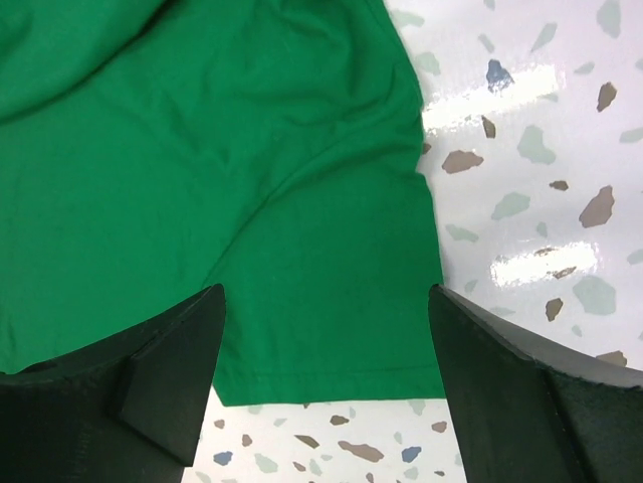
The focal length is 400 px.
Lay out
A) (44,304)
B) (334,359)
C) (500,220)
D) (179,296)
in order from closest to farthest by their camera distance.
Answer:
(500,220) → (334,359) → (179,296) → (44,304)

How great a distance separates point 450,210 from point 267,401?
7.12 inches

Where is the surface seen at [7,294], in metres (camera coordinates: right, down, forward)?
(-0.280, 0.041, 0.340)

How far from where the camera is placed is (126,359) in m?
0.079

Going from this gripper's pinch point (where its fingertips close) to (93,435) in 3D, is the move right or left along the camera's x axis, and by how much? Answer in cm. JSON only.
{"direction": "left", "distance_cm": 3.9}

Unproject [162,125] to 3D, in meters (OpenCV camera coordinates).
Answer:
(-0.111, -0.081, 0.261)

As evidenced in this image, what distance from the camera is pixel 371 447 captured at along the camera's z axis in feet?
0.871

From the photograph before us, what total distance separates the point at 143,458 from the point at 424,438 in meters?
0.211

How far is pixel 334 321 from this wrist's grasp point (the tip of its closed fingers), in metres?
0.109

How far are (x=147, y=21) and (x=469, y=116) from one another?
0.202 metres

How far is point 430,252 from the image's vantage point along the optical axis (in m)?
0.227

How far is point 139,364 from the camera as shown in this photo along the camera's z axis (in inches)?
3.20

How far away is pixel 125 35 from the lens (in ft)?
0.801

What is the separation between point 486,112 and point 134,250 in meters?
0.252

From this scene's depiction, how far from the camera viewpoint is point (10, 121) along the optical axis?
300 mm

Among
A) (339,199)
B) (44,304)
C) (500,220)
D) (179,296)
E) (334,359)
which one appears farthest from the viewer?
(44,304)

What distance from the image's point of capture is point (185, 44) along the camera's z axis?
0.806ft

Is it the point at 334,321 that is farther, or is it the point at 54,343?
the point at 54,343

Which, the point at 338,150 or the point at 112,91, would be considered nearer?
the point at 338,150

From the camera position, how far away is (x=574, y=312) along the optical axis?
21.2cm

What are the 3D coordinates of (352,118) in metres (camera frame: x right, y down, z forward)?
(0.013, -0.073, 0.223)

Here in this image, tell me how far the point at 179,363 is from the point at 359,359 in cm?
16.7

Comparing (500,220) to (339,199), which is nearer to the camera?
(500,220)

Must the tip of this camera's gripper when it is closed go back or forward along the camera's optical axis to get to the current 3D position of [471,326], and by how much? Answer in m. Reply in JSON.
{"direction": "back", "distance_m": 0.045}

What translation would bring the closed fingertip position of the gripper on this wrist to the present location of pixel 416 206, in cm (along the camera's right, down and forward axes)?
(5.1, -4.1, 7.5)

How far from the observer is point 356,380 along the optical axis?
10.13 inches

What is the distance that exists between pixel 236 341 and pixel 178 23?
0.690 feet
